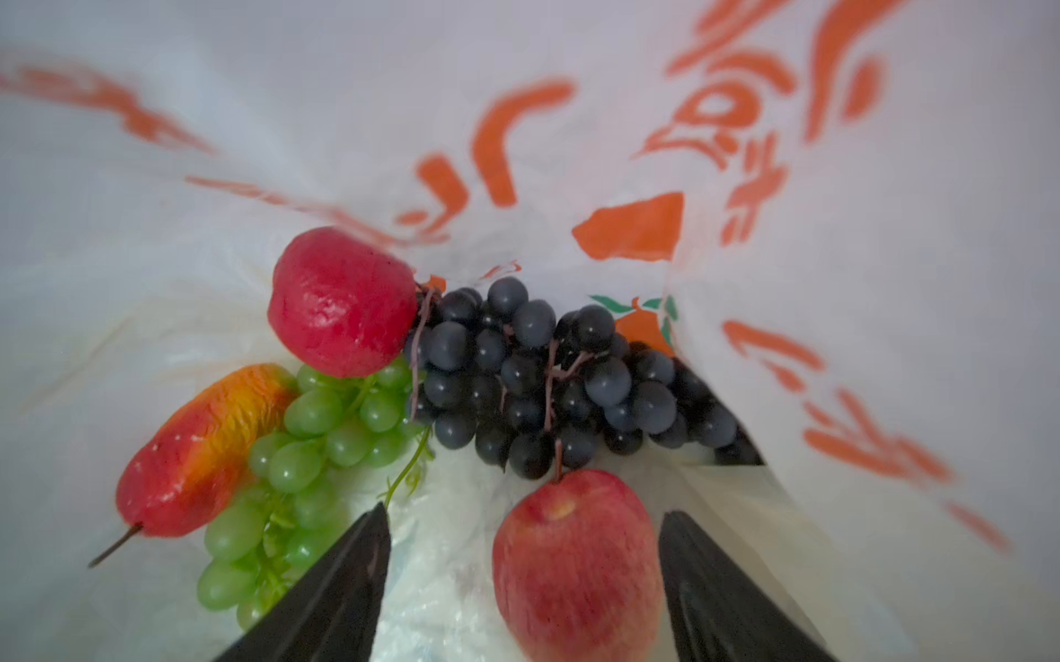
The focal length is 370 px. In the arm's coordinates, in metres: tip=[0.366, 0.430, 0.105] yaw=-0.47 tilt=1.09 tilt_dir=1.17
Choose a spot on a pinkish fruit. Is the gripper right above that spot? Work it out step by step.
Pinkish fruit: pixel (573, 568)
Going straight down, the gripper lands at: (540, 553)
Error right in the picture ≈ 0.010 m
Error up in the picture ≈ -0.005 m
Picture right, in the arm's axes = (cos(yaw), sin(yaw)) = (cos(-0.47), sin(-0.47)) = (0.892, -0.453)
Picture up, in the arm's axes = (-sin(yaw), cos(yaw)) = (0.453, 0.892)
Move = error right * picture right + error up * picture up = 0.010 * (0.892, -0.453) + (-0.005) * (0.453, 0.892) = (0.007, -0.009) m
New position = tip + move = (0.366, 0.430) + (0.007, -0.009) = (0.373, 0.421) m
Length of the move = sqrt(0.007^2 + (-0.009)^2) = 0.011 m
Lined up (within 0.02 m)? 0.011 < 0.02, so yes
